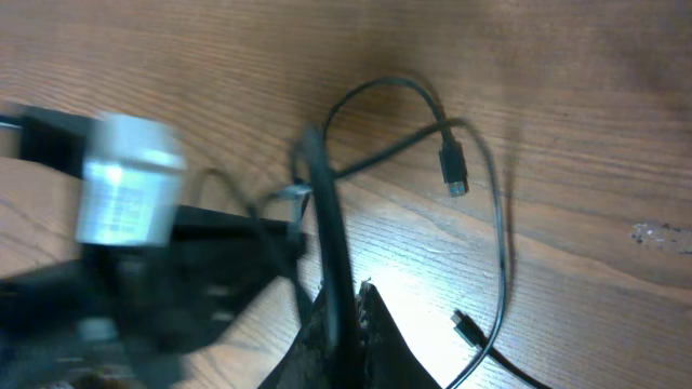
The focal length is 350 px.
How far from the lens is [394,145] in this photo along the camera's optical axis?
0.307 m

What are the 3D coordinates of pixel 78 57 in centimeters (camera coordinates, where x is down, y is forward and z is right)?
(-20.0, 51.5, -39.2)

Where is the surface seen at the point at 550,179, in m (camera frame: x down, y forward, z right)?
(-0.009, 0.255, 0.152)

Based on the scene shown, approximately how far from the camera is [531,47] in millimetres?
256

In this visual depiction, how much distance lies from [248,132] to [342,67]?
0.412 feet

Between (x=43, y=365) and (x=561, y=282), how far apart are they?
309 mm

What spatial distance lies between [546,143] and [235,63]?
0.313m

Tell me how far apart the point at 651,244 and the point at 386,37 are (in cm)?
24.9

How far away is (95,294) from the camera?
0.526 ft

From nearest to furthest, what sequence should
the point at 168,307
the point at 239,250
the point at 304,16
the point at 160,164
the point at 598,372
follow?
the point at 160,164
the point at 168,307
the point at 239,250
the point at 598,372
the point at 304,16

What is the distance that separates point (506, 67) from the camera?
26.4 cm

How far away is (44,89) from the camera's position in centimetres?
56.2

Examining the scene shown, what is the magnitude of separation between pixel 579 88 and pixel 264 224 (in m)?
0.235

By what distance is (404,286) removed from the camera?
310 millimetres

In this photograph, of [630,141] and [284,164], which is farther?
[284,164]

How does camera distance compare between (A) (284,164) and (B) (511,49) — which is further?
(A) (284,164)

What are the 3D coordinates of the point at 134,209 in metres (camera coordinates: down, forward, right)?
(0.006, 0.138, -0.082)

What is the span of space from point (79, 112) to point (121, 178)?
51.7 centimetres

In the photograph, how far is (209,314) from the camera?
180mm

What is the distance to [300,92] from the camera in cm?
34.6

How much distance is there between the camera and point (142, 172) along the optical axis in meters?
0.131

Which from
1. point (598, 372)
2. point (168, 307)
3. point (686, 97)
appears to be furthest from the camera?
point (598, 372)
